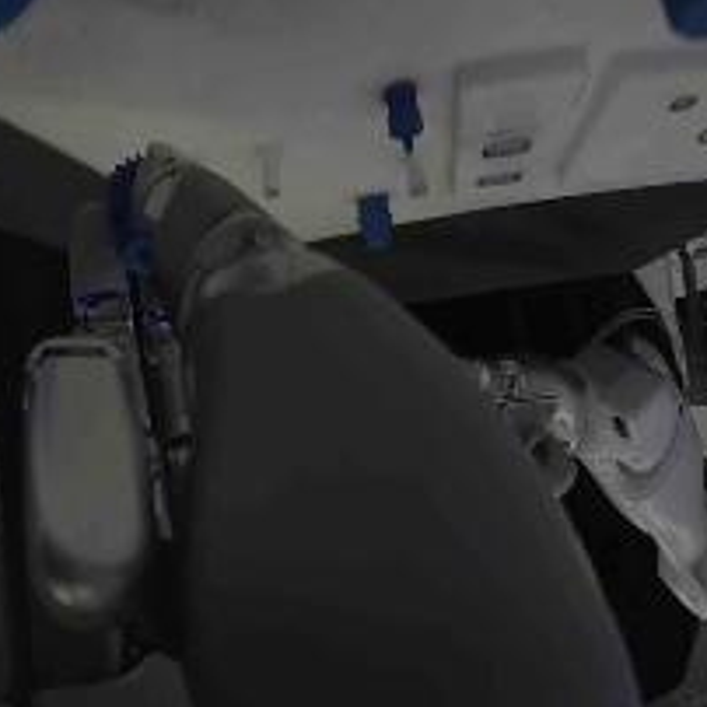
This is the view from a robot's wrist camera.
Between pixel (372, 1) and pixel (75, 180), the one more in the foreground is pixel (372, 1).
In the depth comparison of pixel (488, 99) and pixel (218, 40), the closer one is pixel (218, 40).
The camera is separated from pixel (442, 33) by 14.5 centimetres.
